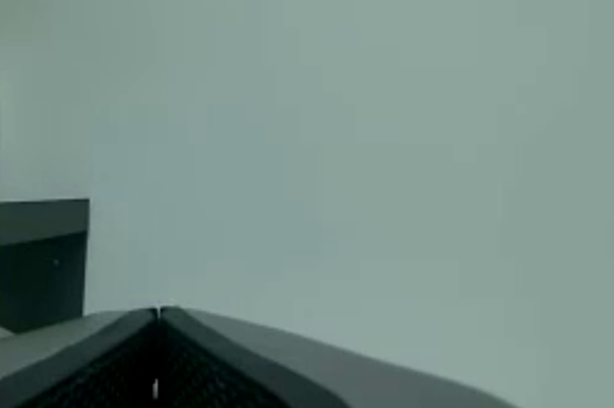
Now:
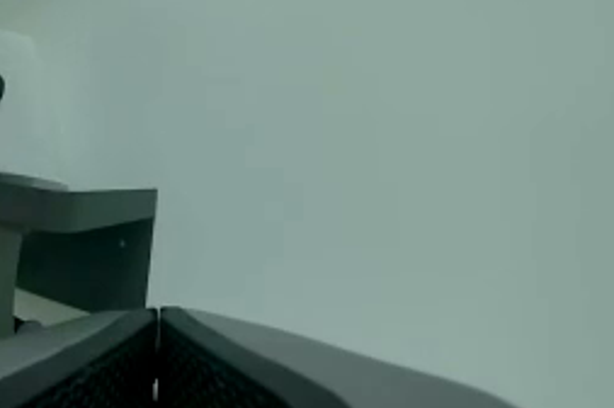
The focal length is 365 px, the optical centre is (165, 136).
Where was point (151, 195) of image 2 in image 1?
[83, 206]
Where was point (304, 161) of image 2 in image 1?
[257, 161]
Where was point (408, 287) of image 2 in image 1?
[396, 320]
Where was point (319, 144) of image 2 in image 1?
[275, 139]
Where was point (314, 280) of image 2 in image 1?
[274, 310]
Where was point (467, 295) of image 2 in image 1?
[473, 327]
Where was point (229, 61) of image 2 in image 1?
[166, 44]
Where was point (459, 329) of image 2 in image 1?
[463, 370]
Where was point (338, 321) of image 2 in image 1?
hidden
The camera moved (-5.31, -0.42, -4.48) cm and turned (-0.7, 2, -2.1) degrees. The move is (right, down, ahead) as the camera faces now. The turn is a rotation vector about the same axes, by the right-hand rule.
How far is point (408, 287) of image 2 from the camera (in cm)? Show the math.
Match in image 1: (396, 320)
Lens distortion: too large to triangulate
Depth by eye ≈ 21.0 cm
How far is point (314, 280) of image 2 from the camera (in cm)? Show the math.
Match in image 1: (274, 310)
Lens distortion: too large to triangulate
Depth by eye ≈ 23.3 cm
